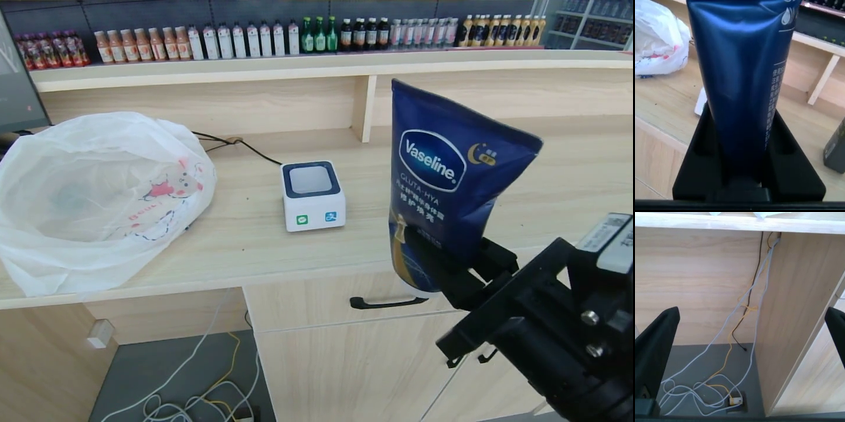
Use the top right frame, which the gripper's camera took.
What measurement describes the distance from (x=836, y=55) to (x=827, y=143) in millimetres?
285

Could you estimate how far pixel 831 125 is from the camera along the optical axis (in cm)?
50.4

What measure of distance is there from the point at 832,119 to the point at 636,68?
505mm

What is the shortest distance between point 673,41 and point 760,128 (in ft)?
1.778

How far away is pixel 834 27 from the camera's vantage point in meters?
0.597

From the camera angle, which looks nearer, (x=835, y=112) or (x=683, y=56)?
(x=683, y=56)

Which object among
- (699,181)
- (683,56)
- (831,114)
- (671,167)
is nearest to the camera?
(699,181)

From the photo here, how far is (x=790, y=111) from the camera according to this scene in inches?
19.84

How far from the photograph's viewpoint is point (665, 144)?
0.305 metres

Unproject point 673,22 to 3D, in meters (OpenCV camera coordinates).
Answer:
(-0.189, -0.233, 0.528)

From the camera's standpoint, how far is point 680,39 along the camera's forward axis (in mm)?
523

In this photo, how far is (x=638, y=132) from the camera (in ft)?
1.049

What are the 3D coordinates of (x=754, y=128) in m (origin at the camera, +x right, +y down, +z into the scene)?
(0.005, 0.009, 0.070)

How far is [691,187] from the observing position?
6.5 cm

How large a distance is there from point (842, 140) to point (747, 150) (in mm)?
293

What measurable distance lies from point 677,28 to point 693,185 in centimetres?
54.4

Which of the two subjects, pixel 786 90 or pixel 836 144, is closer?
pixel 836 144

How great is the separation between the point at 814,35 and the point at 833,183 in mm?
451

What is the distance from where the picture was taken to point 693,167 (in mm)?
72

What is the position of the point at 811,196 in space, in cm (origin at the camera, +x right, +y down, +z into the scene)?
(2.3, 3.0, 6.4)

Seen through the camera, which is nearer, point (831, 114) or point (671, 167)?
point (671, 167)

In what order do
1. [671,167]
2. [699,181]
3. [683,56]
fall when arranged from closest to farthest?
[699,181], [671,167], [683,56]

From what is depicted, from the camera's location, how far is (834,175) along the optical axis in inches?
13.04
